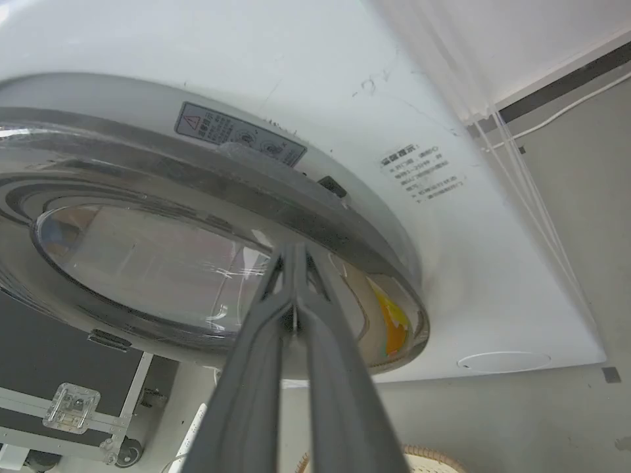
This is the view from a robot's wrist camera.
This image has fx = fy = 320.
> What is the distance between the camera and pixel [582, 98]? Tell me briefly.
The depth is 67.4 centimeters.
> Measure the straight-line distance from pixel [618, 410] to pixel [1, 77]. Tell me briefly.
Around 70.1 centimeters, point to point.
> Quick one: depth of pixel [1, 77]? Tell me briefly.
The depth is 15.7 centimeters.
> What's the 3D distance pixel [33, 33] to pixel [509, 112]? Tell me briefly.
I get 85.1 centimeters.
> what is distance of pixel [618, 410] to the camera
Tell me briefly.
Roughly 42.8 centimeters.
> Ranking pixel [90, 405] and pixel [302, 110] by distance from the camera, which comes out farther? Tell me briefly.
The more distant is pixel [90, 405].
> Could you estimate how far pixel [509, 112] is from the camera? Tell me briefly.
That's 74.6 centimeters.
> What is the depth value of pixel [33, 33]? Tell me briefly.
Roughly 13.9 centimeters from the viewpoint.
